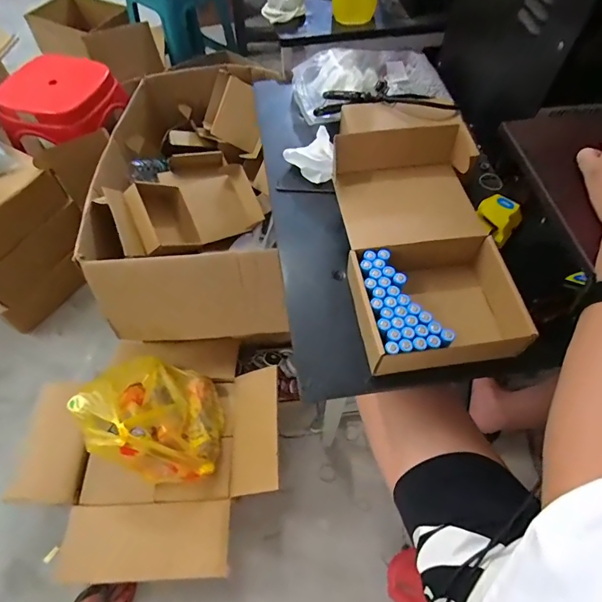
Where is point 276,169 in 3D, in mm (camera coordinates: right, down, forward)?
(-36, -194, 601)

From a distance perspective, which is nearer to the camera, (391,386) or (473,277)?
(391,386)

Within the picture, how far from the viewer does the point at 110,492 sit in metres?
0.90

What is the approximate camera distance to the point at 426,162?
53.1 cm

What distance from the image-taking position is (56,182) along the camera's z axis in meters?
1.09

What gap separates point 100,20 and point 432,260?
6.354 ft

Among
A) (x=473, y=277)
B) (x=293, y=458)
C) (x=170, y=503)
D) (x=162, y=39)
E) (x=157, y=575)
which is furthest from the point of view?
(x=162, y=39)

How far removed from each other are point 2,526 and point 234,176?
1017 mm

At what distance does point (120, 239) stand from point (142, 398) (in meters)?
0.37

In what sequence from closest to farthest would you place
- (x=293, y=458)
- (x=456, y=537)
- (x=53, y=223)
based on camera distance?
1. (x=456, y=537)
2. (x=293, y=458)
3. (x=53, y=223)

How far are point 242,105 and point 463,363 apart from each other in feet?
3.01

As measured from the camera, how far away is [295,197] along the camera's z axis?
570 mm

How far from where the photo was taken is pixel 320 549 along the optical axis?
938mm

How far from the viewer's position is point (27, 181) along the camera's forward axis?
1.04 m

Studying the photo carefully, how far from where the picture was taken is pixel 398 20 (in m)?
0.75

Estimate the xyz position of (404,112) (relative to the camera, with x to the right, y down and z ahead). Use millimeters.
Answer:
(148, -269, 581)

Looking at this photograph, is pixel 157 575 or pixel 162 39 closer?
pixel 157 575

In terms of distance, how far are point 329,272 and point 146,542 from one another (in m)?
0.72

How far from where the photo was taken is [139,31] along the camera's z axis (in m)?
1.40

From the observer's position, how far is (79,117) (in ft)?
3.75

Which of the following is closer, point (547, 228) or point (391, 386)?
point (391, 386)

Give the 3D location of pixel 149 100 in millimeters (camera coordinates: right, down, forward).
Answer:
(-428, -568, 1150)

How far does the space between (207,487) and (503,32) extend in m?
1.02
